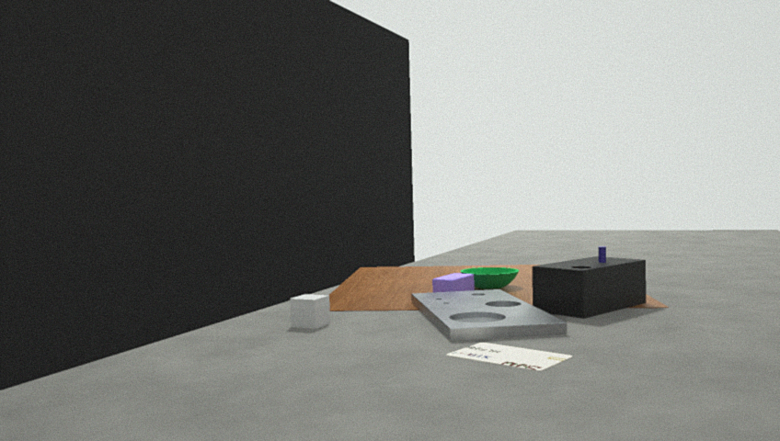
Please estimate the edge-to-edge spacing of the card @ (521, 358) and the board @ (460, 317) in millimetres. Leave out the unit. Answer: 13
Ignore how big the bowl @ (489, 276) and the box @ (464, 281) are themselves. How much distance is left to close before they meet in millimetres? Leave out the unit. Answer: 6
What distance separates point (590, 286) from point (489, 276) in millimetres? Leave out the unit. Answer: 202
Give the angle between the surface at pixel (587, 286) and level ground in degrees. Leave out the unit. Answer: 90
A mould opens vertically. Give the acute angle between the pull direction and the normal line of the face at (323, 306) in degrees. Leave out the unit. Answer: 90
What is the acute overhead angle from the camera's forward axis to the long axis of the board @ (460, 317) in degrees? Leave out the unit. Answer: 8
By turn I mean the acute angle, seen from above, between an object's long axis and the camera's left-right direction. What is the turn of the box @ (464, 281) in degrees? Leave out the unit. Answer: 58
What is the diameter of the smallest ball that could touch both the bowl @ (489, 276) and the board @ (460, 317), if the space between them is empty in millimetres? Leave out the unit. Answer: 55
